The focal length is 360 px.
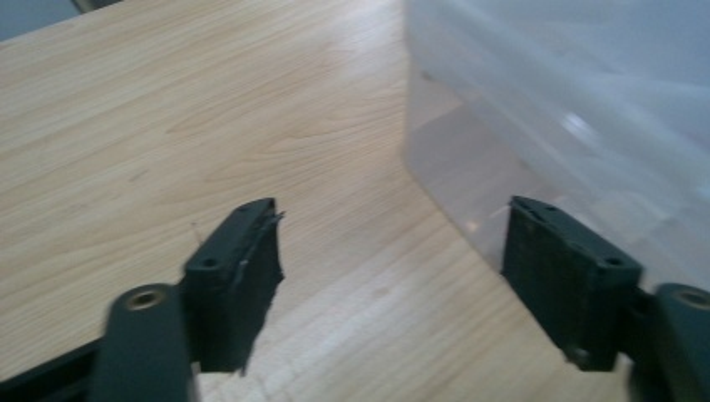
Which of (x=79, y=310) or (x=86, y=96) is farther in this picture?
(x=86, y=96)

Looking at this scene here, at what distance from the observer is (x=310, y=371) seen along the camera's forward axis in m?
0.181

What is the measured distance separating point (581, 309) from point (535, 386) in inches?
4.89

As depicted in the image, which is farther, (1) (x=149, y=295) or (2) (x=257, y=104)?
(2) (x=257, y=104)

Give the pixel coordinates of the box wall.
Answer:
(568, 108)

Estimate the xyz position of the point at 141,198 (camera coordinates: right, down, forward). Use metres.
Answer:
(-0.133, -0.001, 0.226)

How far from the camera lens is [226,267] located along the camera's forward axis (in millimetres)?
70

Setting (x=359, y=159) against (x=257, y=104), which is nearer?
(x=359, y=159)

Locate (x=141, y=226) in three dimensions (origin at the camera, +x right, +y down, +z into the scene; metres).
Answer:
(-0.127, 0.016, 0.217)

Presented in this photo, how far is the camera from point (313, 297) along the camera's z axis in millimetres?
198

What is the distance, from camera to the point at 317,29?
309mm

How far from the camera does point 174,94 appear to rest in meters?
0.272

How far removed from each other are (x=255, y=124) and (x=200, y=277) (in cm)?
20.4

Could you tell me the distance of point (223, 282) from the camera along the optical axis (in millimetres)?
68

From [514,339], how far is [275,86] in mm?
230

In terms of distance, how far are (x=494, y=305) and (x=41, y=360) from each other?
232mm

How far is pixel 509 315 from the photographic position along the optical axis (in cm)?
18.6

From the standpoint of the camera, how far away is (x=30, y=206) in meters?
0.223
